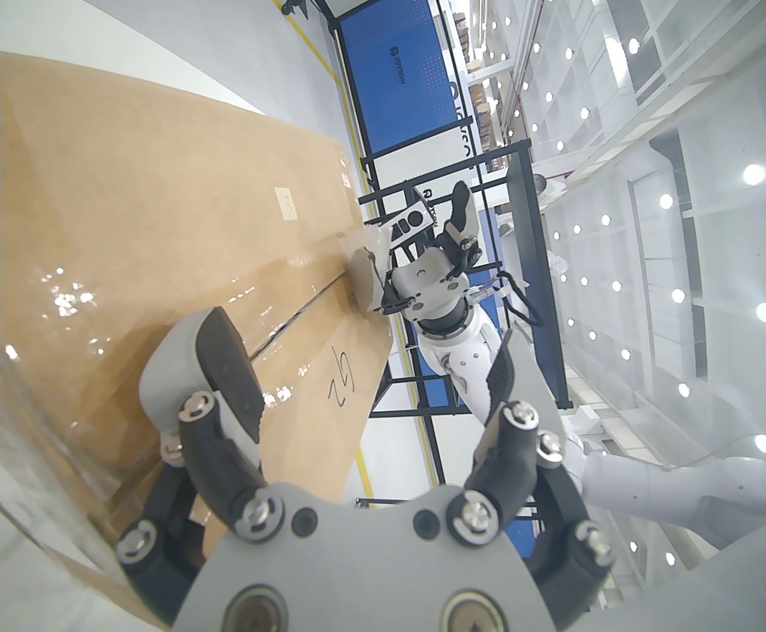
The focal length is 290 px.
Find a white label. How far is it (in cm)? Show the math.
Pixel: (283, 194)
Edges: (281, 188), (291, 220)
Apparent span = sqrt((291 - 281)^2 + (220 - 188)^2) = 34 px
Physical span: about 2.0 cm
Depth = focal length * physical span / apparent span = 290 * 2.0 / 34 = 17.1 cm
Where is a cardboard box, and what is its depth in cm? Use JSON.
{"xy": [147, 203], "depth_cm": 9.5}
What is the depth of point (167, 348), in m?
0.08
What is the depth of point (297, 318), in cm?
16.9
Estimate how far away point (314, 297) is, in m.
0.19
